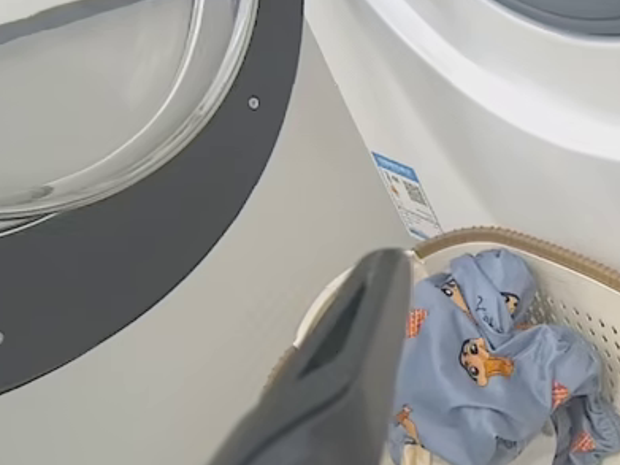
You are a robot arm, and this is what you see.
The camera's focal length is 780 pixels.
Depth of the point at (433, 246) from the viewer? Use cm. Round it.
58 cm
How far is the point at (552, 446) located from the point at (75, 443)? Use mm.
449 mm
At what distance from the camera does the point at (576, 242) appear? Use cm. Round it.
54 cm
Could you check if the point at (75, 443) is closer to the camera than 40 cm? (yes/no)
No
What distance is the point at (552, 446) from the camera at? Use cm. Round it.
50 cm
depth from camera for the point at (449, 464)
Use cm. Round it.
49 cm
